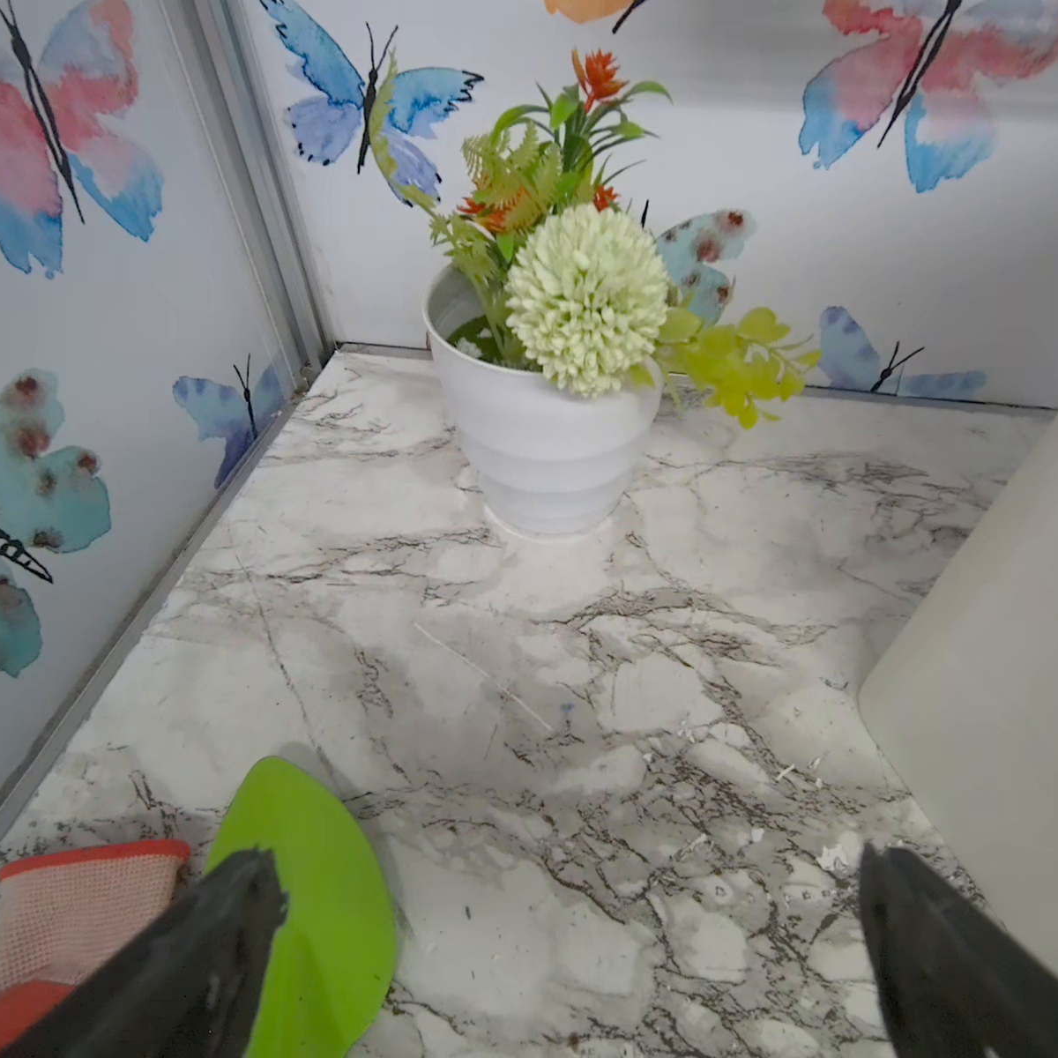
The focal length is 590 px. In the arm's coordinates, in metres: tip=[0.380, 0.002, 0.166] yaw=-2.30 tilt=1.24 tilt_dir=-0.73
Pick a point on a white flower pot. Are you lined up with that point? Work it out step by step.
White flower pot: pixel (548, 446)
Where the gripper would land if lowered straight down: (548, 1029)
Offset right in the image ≈ -0.002 m
Offset up in the image ≈ 0.200 m
Image right, in the arm's axes = (cos(yaw), sin(yaw)) = (cos(-2.30), sin(-2.30)) = (-0.666, -0.746)
Image up, in the arm's axes = (-sin(yaw), cos(yaw)) = (0.746, -0.666)
Move = offset right × image right + offset up × image up = -0.002 × (-0.666, -0.746) + 0.200 × (0.746, -0.666) = (0.151, -0.132) m
New position = tip + move = (0.380, 0.002) + (0.151, -0.132) = (0.531, -0.130) m
Length of the move = √(0.151² + (-0.132)²) = 0.201 m
Lined up (within 0.02 m)? 0.201 ≥ 0.02, so no
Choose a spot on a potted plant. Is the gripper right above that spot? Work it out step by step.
Potted plant: pixel (566, 324)
Where the gripper would land if lowered straight down: (548, 1029)
Offset right in the image ≈ 0.005 m
Offset up in the image ≈ 0.176 m
Image right, in the arm's axes = (cos(yaw), sin(yaw)) = (cos(-2.30), sin(-2.30)) = (-0.666, -0.746)
Image up, in the arm's axes = (-sin(yaw), cos(yaw)) = (0.746, -0.666)
Move = offset right × image right + offset up × image up = 0.005 × (-0.666, -0.746) + 0.176 × (0.746, -0.666) = (0.128, -0.121) m
New position = tip + move = (0.380, 0.002) + (0.128, -0.121) = (0.508, -0.119) m
Length of the move = √(0.128² + (-0.121)²) = 0.176 m
Lined up (within 0.02 m)? 0.176 ≥ 0.02, so no
